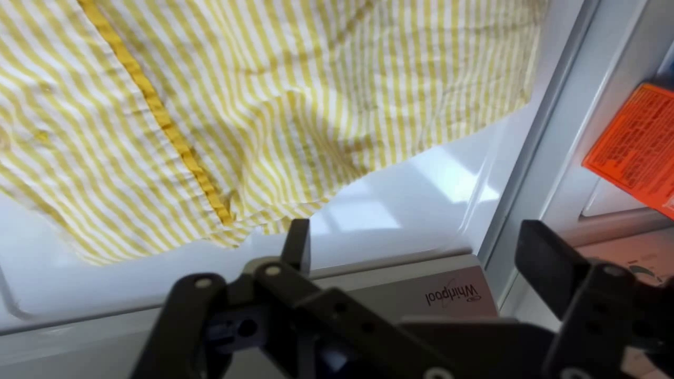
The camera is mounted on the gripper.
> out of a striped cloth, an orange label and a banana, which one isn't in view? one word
banana
> what is distance of the spot at pixel (588, 97) to the camera
(in centimeters)
Maybe 37.7 cm.
> Are the camera and the spot at pixel (572, 125) more than 60 cm apart? (Y/N)
N.
> How far away from the viewer does the towel at (316, 62) sit (centimeters)?
I'd estimate 21.1 cm.
> How much distance separates the camera from the spot at pixel (444, 66) (centimeters)?
Close to 25.5 cm.
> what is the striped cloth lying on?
a shiny white appliance surface
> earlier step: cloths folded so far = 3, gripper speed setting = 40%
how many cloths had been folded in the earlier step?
3 cloths
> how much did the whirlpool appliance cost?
i can't tell the price from a photo.
